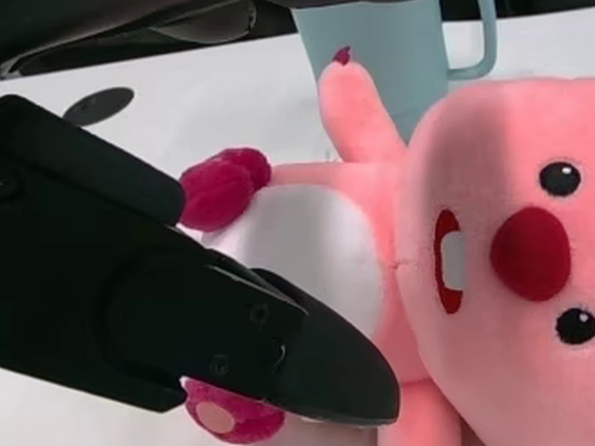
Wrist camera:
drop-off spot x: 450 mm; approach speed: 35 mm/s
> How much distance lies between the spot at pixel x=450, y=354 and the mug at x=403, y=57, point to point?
20.4 cm
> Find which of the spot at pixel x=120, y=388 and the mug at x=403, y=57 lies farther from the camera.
the mug at x=403, y=57
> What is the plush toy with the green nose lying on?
The plush toy's nose is red, not green, and it is lying on a white surface.
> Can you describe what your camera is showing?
A pink plush toy with a white belly lies on its back on a white surface, with a light blue mug behind it and black gripper parts in the foreground.
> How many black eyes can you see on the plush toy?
I can see two black eyes on the plush toy.
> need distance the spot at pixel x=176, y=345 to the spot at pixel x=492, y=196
10.7 cm
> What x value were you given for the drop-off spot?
The drop-off spot's x value is 450 mm.
